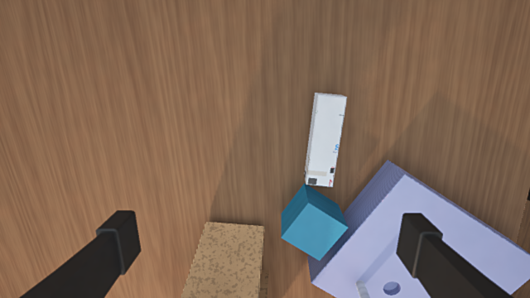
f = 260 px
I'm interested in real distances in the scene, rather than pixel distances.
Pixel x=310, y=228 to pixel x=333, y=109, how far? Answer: around 7.8 centimetres
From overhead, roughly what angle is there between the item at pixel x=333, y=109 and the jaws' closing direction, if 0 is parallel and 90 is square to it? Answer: around 86°
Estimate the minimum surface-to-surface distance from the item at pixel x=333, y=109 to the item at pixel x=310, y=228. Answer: around 0.6 centimetres
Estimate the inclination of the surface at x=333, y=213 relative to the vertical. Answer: around 1°
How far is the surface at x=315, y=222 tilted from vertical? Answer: around 90°
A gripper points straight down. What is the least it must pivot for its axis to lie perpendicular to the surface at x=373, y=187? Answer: around 90°
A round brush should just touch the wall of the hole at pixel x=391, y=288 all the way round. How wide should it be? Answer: around 1.2 centimetres
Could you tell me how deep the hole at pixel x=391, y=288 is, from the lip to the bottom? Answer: around 0.5 centimetres
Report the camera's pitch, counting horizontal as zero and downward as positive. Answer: around 73°
